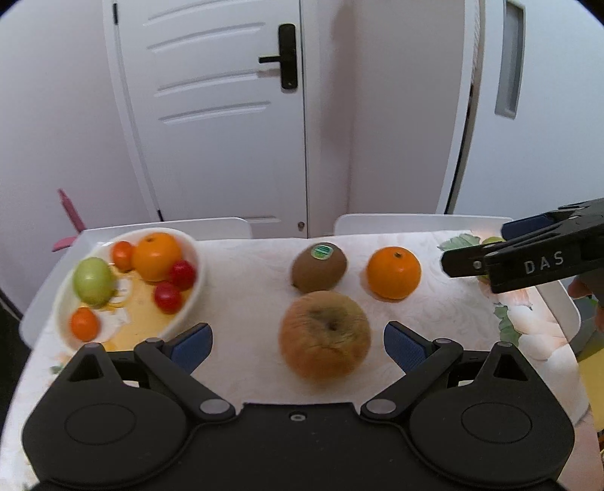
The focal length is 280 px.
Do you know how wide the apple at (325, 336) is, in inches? 2.7
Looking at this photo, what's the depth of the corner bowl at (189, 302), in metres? 0.239
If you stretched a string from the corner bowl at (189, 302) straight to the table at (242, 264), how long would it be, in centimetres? 9.6
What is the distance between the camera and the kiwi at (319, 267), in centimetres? 27.4
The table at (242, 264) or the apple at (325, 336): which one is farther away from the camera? table
